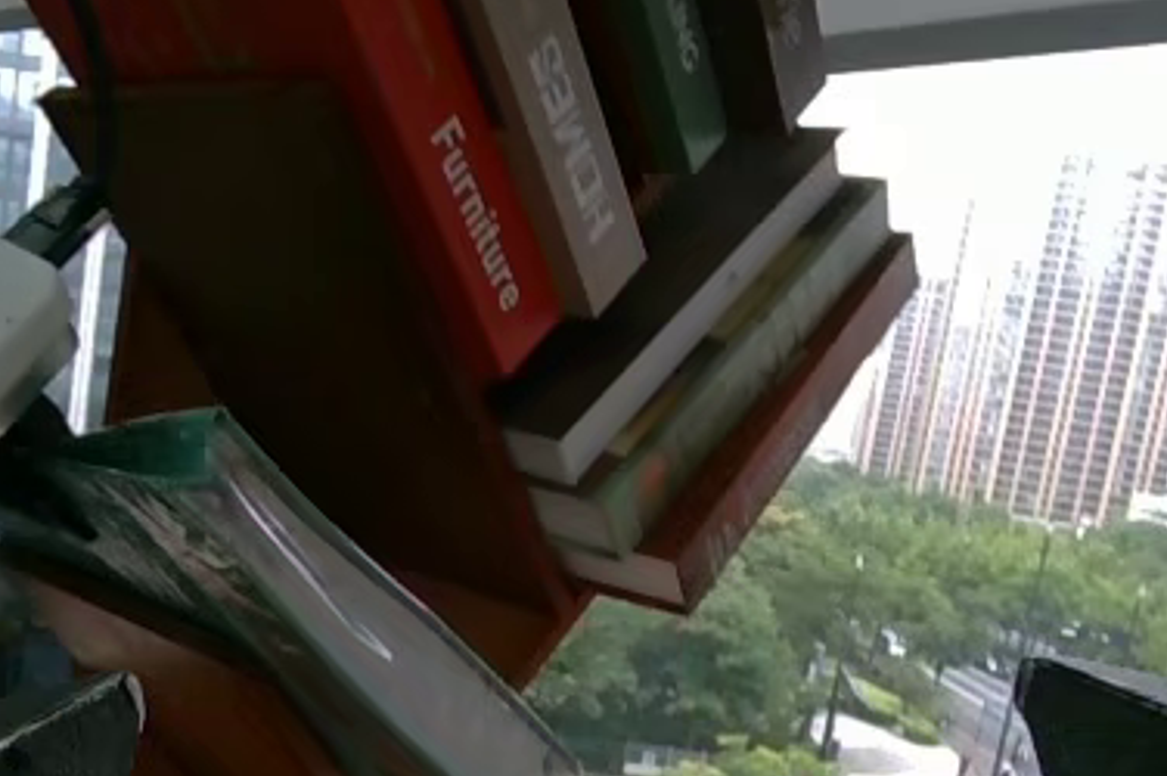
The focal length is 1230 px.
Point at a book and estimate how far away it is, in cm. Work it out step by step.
Location: (721, 221)
Endpoints: (515, 459), (804, 131)
Apparent size = sqrt((804 - 515)^2 + (459 - 131)^2) = 437 px
Actual size: about 14.5 cm
Depth = focal length * actual size / apparent size = 1230 * 14.5 / 437 = 40.8 cm
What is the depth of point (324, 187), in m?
0.35
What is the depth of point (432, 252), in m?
0.34
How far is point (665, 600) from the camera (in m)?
0.39
